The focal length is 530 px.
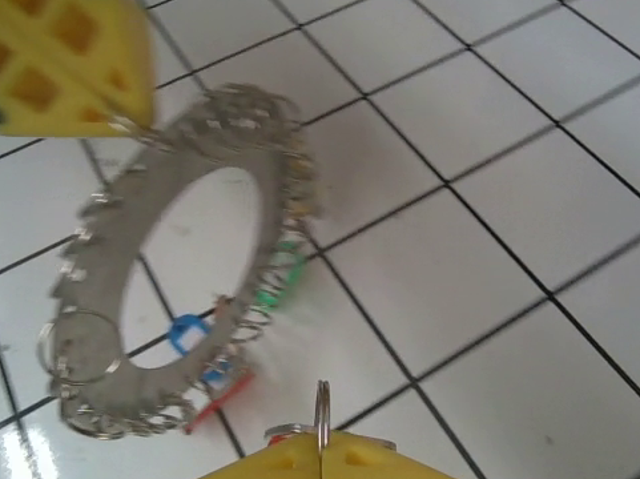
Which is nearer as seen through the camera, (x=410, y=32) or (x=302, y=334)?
(x=302, y=334)

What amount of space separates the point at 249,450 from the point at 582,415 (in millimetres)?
178

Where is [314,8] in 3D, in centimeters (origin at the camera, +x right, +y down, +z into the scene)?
(-0.5, -19.9, 46.6)

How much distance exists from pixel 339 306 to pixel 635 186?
21.5cm

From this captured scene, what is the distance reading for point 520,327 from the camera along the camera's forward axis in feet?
0.994

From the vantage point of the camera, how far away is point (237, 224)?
34.9cm

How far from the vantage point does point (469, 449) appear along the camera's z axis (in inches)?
10.56

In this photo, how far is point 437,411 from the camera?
279mm

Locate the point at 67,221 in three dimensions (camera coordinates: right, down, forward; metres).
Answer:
(-0.172, -0.012, 0.354)

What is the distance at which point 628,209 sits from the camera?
34.4cm

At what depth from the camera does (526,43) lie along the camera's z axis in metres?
0.432

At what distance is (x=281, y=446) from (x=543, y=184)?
1.062 ft

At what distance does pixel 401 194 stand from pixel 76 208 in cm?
22.3

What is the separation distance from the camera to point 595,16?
17.53 inches

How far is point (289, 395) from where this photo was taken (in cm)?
28.6

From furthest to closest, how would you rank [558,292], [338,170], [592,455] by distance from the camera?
[338,170]
[558,292]
[592,455]

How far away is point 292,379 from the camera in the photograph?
0.291m

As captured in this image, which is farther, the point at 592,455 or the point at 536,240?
the point at 536,240

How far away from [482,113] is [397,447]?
9.78 inches

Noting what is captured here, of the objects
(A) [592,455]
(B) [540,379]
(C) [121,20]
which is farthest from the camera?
(B) [540,379]

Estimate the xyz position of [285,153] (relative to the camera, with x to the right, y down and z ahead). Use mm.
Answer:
(-13, -31, 194)
